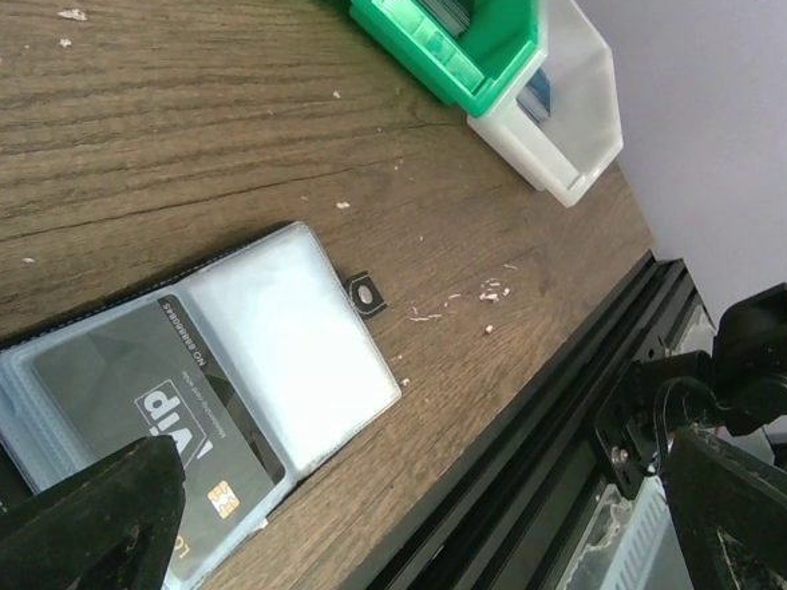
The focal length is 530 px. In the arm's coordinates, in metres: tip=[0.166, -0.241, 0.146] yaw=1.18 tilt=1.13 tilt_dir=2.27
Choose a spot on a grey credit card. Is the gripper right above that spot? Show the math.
Grey credit card: pixel (138, 376)
Going straight down, the gripper lands at: (154, 510)
Offset right in the picture ~ -0.020 m
Offset up in the picture ~ 0.041 m
Picture right, in the arm's axes = (cos(yaw), sin(yaw)) = (cos(1.18), sin(1.18)) = (0.381, 0.925)
Picture up, in the arm's axes = (-sin(yaw), cos(yaw)) = (-0.925, 0.381)
Move = offset right * picture right + offset up * picture up = -0.020 * (0.381, 0.925) + 0.041 * (-0.925, 0.381) = (-0.046, -0.003) m
New position = tip + move = (0.166, -0.241) + (-0.046, -0.003) = (0.120, -0.244) m
Distance to move = sqrt((-0.046)**2 + (-0.003)**2) = 0.046 m
Lined up (within 0.02 m)? 0.046 >= 0.02, so no
